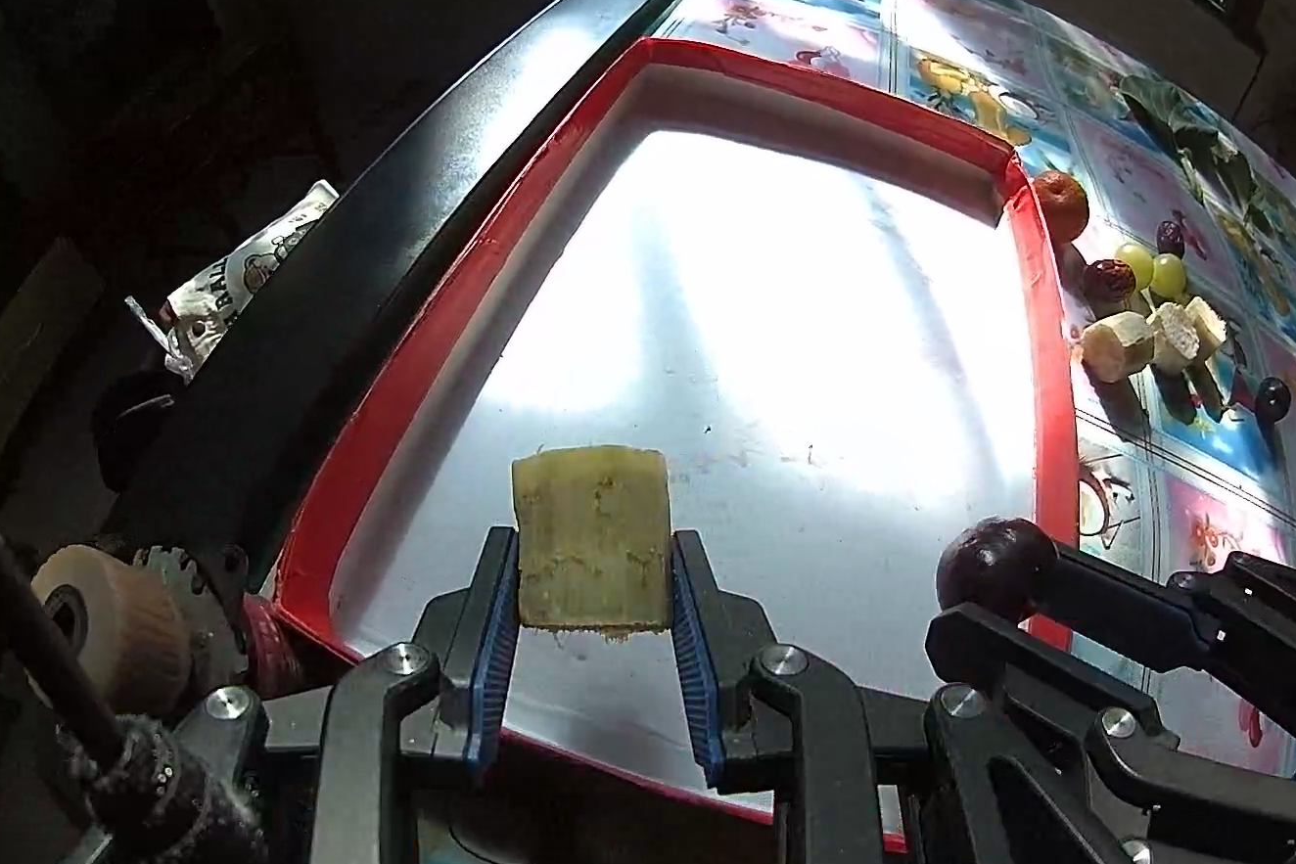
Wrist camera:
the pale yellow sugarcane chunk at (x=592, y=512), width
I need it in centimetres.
2.8 centimetres

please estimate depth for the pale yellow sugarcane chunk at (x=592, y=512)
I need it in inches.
4.3 inches

